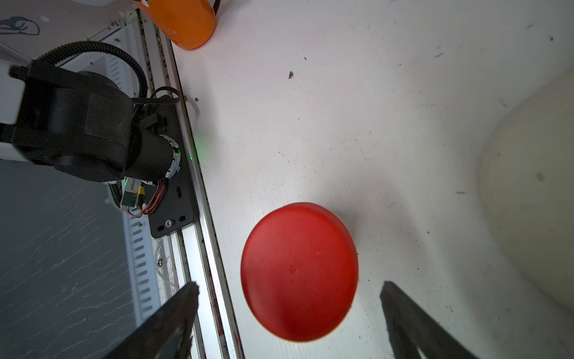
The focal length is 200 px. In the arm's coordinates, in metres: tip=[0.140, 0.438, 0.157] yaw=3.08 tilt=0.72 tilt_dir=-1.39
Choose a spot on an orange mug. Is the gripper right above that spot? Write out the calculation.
Orange mug: at (184, 19)
Spot straight below the gripper: (293, 285)
Offset right in the picture ~ -0.179 m
Offset up in the picture ~ 0.302 m
Picture right, in the arm's axes = (cos(yaw), sin(yaw)) = (cos(3.08), sin(3.08)) = (-0.998, 0.062)
Picture up, in the arm's axes = (-sin(yaw), cos(yaw)) = (-0.062, -0.998)
Move = offset right * picture right + offset up * picture up = -0.179 * (-0.998, 0.062) + 0.302 * (-0.062, -0.998) = (0.160, -0.312) m
New position = tip + move = (0.140, 0.438) + (0.160, -0.312) = (0.300, 0.126) m
Length of the move = sqrt(0.160**2 + (-0.312)**2) = 0.351 m
Lined up (within 0.02 m)? 0.351 >= 0.02, so no
